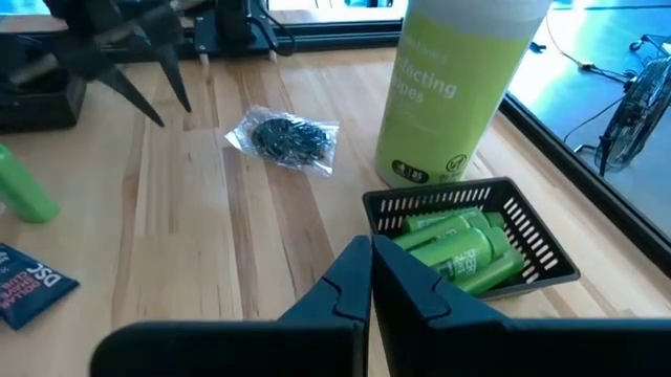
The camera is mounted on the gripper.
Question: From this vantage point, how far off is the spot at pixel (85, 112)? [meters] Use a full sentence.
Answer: The estimated depth of the spot at pixel (85, 112) from the camera is 0.422 meters.

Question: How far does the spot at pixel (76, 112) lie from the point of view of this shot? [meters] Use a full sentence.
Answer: The camera sees the spot at pixel (76, 112) at a depth of 0.393 meters.

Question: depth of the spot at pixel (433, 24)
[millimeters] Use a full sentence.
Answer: The spot at pixel (433, 24) sits 253 millimeters from the camera.

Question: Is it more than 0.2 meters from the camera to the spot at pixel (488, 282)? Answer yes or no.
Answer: Yes.

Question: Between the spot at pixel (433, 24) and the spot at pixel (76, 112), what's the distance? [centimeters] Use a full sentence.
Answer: As the crow flies, the spot at pixel (433, 24) to the spot at pixel (76, 112) is 40.6 centimeters.

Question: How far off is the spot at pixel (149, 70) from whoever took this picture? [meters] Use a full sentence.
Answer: From the lens, the spot at pixel (149, 70) is about 0.500 meters away.

